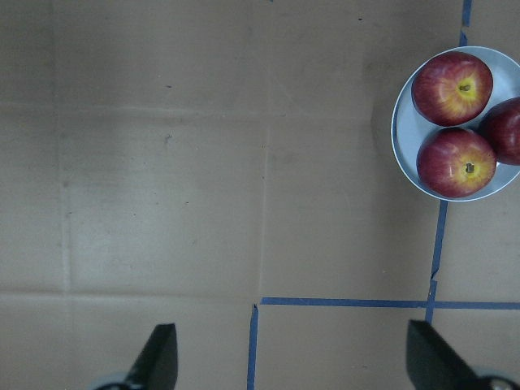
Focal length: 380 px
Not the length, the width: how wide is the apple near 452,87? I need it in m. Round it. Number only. 0.08
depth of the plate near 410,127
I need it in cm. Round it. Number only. 46
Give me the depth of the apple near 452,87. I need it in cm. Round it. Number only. 39
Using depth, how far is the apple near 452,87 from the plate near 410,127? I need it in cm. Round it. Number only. 8
